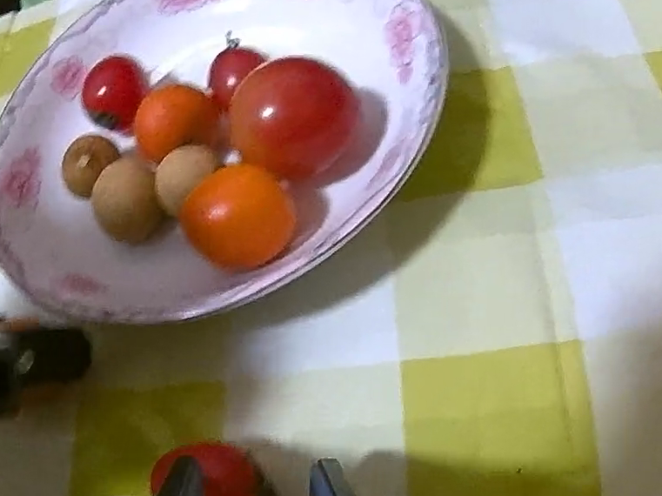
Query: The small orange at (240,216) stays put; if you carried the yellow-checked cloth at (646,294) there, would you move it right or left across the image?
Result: left
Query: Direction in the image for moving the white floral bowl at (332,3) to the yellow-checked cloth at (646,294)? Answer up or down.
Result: down
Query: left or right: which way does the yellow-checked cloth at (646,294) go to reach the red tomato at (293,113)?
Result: left
